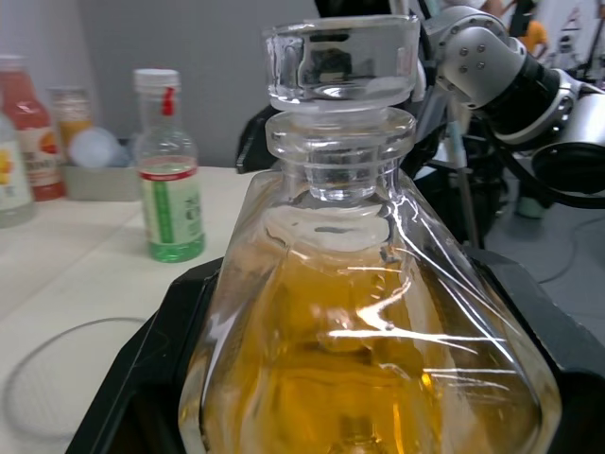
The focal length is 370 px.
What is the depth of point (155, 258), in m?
0.41
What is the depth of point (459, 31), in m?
0.25
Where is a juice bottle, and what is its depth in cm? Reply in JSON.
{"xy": [170, 190], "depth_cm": 38.0}
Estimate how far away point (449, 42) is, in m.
0.25
